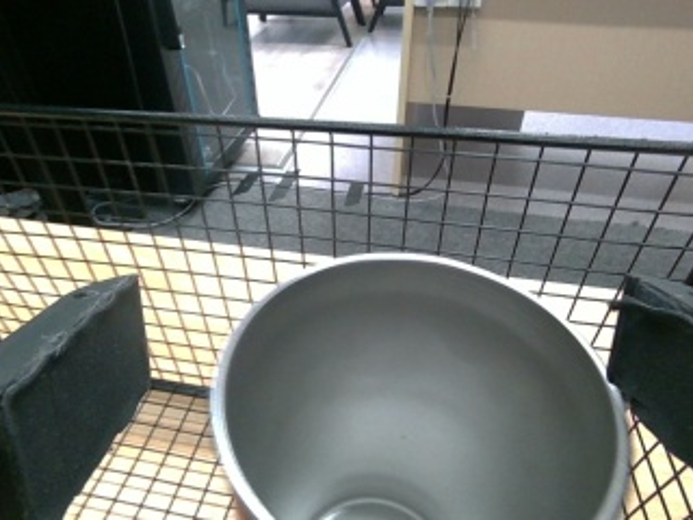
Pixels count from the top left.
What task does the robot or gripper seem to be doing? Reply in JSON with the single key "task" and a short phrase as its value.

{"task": "picking up or placing a grey metal cup in a wire basket"}

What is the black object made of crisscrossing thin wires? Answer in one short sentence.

It is a wire mesh basket.

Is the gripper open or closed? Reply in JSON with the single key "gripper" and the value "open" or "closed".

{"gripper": "open"}

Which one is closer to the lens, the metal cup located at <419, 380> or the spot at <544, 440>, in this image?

the spot at <544, 440>

